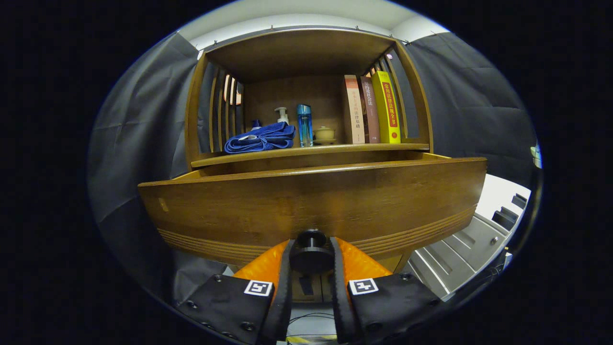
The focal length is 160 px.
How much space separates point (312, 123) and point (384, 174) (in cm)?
54.5

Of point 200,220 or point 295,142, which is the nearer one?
point 200,220

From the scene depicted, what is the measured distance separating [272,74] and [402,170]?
0.671m

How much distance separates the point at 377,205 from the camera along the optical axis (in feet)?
0.484

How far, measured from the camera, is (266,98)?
0.584 metres

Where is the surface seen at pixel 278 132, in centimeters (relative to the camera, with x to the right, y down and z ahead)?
(-8.7, -14.2, 40.1)

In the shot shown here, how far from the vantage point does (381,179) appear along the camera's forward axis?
140 mm

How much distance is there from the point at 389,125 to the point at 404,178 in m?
0.334

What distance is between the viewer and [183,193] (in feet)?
0.467

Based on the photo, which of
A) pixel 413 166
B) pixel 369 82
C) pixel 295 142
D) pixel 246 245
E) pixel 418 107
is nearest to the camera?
pixel 413 166

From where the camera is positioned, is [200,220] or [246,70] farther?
[246,70]

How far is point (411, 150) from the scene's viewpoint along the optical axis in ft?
0.988

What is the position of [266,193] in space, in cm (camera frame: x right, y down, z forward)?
(-4.2, 1.6, 14.2)

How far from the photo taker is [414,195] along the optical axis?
14.6 centimetres

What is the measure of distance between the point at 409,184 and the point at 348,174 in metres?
0.072

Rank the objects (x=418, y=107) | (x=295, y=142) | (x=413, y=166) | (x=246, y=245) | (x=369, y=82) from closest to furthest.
(x=413, y=166)
(x=246, y=245)
(x=418, y=107)
(x=369, y=82)
(x=295, y=142)

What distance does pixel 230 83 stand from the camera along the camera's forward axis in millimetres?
424

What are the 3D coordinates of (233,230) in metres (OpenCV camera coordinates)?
(-0.087, 0.067, 0.153)

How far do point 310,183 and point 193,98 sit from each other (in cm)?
38.8

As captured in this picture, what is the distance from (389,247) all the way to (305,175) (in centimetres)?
14.3

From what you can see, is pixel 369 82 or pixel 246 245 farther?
pixel 369 82

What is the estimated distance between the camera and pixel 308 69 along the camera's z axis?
49.6 centimetres

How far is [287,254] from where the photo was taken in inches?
4.49
